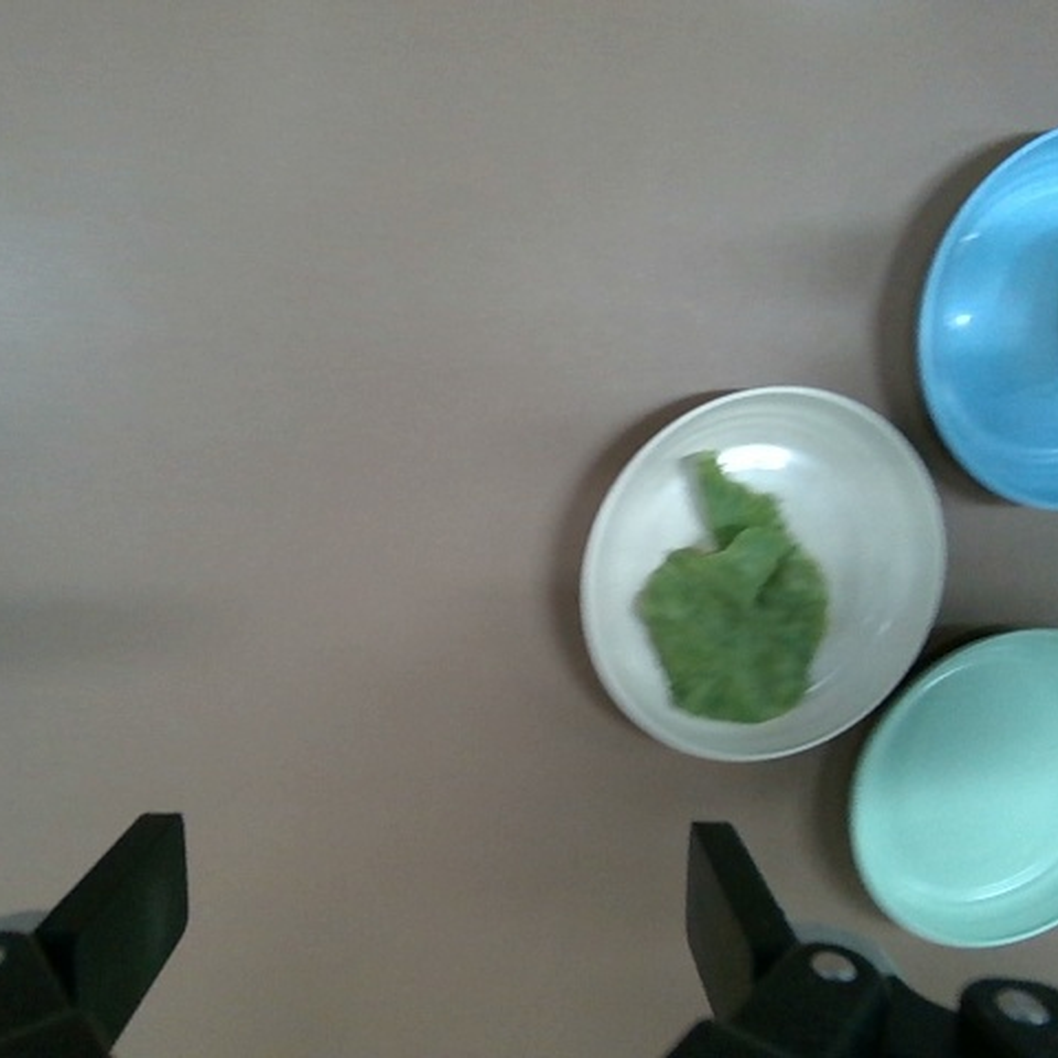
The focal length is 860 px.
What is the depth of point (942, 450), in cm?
46.8
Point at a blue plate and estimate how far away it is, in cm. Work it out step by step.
Pixel: (1050, 439)
Opposite edges: (1053, 131), (1053, 508)
Apparent size = 508 − 131 = 377 px
True size ≈ 19.1 cm
Distance = focal length × true size / apparent size = 860 × 19.1 / 377 = 43.6 cm
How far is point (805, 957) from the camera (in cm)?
10.9
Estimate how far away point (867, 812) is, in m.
0.49
